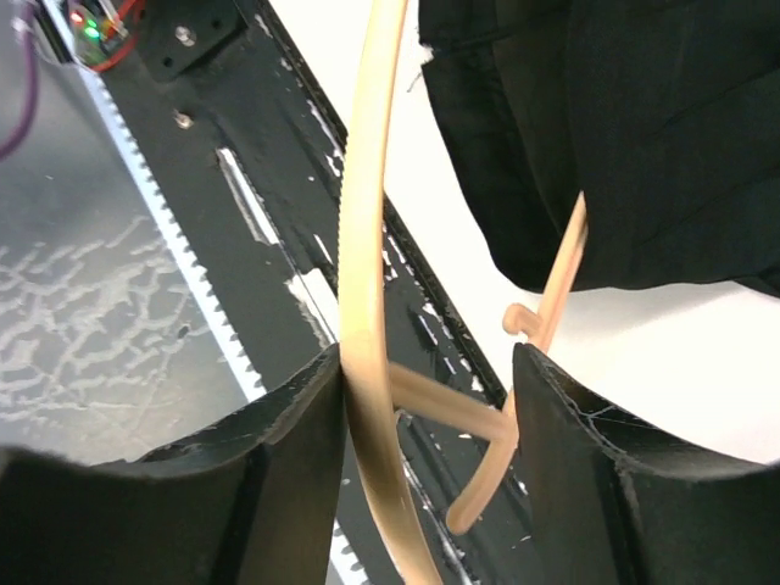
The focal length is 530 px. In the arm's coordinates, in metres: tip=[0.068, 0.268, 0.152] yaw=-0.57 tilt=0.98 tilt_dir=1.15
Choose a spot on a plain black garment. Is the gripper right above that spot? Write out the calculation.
Plain black garment: at (742, 121)
Spot straight below the gripper: (491, 344)
Gap right in the image: about 0.121 m
Gap up in the image: about 0.105 m
Image right, in the arm's axes = (cos(yaw), sin(yaw)) = (cos(-0.57), sin(-0.57)) = (0.842, -0.540)
Image up, in the arm's axes = (-sin(yaw), cos(yaw)) = (0.540, 0.842)
Move = gap right * image right + gap up * image up = 0.121 * (0.842, -0.540) + 0.105 * (0.540, 0.842) = (0.159, 0.023) m
Target = tip + move = (0.068, 0.268) + (0.159, 0.023) = (0.227, 0.291) m
Length of the move = sqrt(0.159^2 + 0.023^2) = 0.161 m
Lined up (within 0.02 m)? 0.161 >= 0.02, so no
